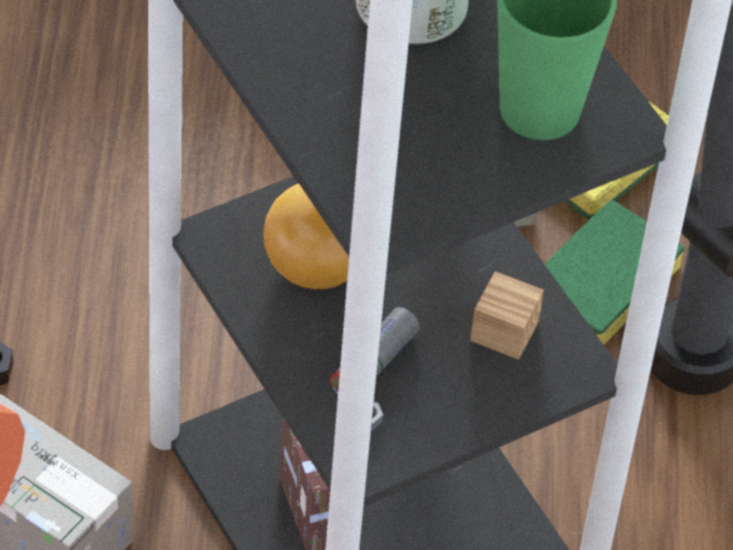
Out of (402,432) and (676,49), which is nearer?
(402,432)

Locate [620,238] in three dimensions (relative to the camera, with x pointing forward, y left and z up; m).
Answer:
(2.297, -0.195, 0.028)

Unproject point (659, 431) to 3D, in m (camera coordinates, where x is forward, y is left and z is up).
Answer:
(2.220, -0.217, -0.116)

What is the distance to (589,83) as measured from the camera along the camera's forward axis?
1721 millimetres

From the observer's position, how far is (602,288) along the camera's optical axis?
7.436ft

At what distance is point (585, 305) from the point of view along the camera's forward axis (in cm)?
225.5

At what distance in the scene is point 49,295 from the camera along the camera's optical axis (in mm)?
2266

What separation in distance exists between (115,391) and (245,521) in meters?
0.15

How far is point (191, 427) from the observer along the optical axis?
2187 millimetres

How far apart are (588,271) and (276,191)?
1.143 ft

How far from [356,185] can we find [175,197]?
36.7 cm

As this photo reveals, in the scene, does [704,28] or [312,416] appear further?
[312,416]

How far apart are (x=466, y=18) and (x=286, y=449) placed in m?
0.44

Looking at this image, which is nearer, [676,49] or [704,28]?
[704,28]

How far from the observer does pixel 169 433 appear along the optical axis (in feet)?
7.12

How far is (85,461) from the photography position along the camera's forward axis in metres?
2.08

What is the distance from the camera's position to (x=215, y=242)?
78.33 inches
